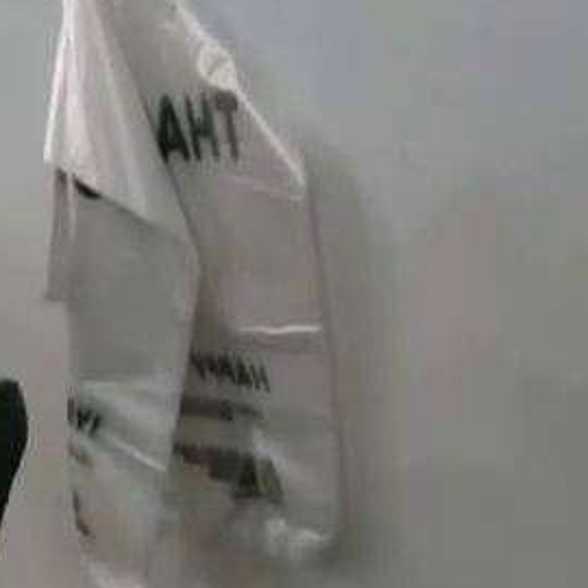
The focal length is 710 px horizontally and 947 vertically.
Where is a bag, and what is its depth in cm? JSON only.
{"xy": [188, 255], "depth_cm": 48.3}
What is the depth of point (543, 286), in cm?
41.8
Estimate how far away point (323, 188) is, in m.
0.458
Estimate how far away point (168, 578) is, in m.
0.647
